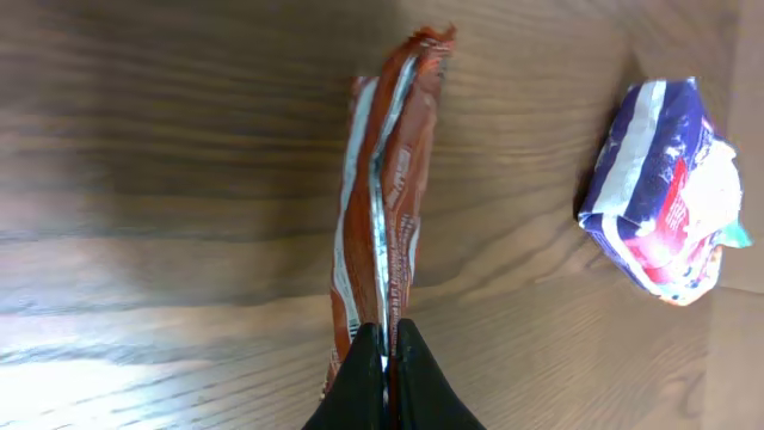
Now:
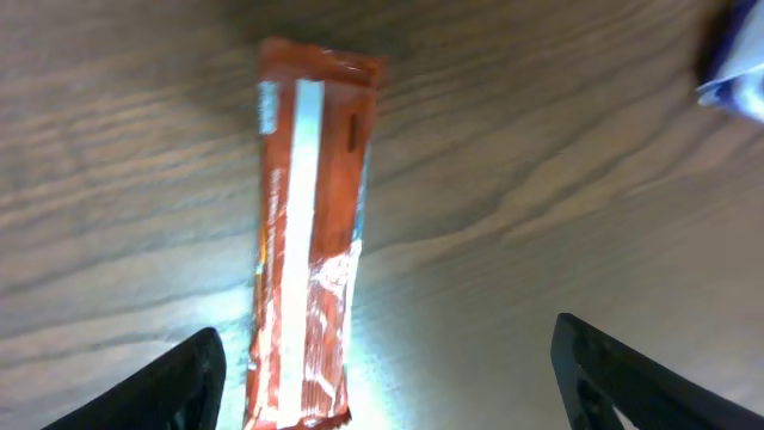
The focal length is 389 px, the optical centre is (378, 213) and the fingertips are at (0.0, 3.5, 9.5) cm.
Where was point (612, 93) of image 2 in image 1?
[537, 202]
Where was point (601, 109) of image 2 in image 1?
[529, 211]
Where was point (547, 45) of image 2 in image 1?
[510, 154]
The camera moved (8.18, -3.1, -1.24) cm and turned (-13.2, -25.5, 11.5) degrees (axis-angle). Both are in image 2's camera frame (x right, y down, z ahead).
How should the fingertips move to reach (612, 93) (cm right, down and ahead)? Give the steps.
In image 1: (537, 202)
Lens distortion: small
Without the rotation = (537, 202) rotated by (13.2, 25.5, -11.5) degrees = (804, 17)
Parallax in x = 804 - 612 = 192 px
Pixels from centre = 804 - 378 = 426 px
Depth = (focal length * move right - pixels from centre * move ahead) / parallax = (389 * 8.18 - 426 * (-1.24)) / 192 = (3182.02 - (-528.24)) / 192 = 3710.26 / 192 = 19.3 cm
Right of the camera: about 11.8 cm
Down from the camera: about -6.0 cm
Offset = (right, down, depth) - fingertips = (11.8, -6.0, 19.3) - (0.0, 3.5, 9.5) = (11.8, -9.5, 9.8) cm
If I closed now, would that point be between the fingertips? no
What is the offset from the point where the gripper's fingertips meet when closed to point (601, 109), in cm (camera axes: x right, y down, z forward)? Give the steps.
In image 1: (529, 211)
Lens distortion: small
Without the rotation = (529, 211) rotated by (13.2, 25.5, -11.5) degrees = (789, 35)
Parallax in x = 789 - 601 = 188 px
Pixels from centre = 789 - 378 = 411 px
Depth = (focal length * move right - pixels from centre * move ahead) / parallax = (389 * 8.18 - 411 * (-1.24)) / 188 = (3182.02 - (-509.64)) / 188 = 3691.66 / 188 = 19.6 cm
Right of the camera = (x - centre x) * depth / focal length = (601 - 378) * 19.6 / 389 = 11.2 cm
Down from the camera = (y - centre y) * depth / focal length = (109 - 213) * 19.6 / 389 = -5.2 cm
Offset = (right, down, depth) - fingertips = (11.2, -5.2, 19.6) - (0.0, 3.5, 9.5) = (11.2, -8.7, 10.1) cm
If I closed now, would that point be between the fingertips? no
